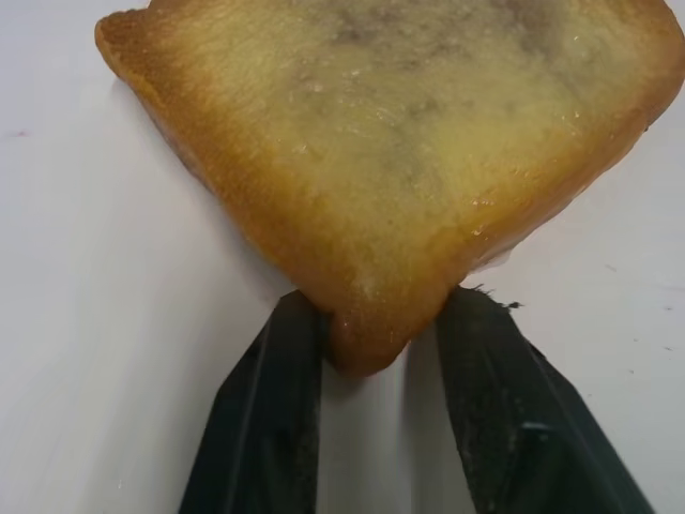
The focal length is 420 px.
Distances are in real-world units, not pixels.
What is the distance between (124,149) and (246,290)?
5.6cm

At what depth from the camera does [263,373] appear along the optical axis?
6.5 cm

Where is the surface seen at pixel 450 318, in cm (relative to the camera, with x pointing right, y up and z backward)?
(1.9, -1.1, -7.5)

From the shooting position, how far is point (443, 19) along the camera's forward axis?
0.102 metres

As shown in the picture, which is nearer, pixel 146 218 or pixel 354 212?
pixel 354 212

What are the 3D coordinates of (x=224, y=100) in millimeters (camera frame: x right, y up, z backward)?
(-27, 36, -96)

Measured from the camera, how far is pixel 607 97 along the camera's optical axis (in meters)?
0.097

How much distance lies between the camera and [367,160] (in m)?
0.086

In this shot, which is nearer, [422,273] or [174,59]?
[422,273]

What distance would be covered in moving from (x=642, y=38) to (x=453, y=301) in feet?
0.295

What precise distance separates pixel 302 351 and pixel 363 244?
0.024m

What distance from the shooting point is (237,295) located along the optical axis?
10.1 cm

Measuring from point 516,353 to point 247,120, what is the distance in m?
0.072

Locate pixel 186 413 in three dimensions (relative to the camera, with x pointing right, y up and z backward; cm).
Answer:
(-3.4, -3.4, -9.2)

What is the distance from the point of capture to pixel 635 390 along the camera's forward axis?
9.6 cm

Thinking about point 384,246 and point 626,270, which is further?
point 626,270

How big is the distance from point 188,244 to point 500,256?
0.077 meters

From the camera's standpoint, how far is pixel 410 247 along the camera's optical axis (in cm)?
7.9

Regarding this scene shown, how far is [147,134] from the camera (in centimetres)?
11.8

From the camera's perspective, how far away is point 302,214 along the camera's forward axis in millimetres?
83

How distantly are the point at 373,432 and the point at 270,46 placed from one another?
9.2cm
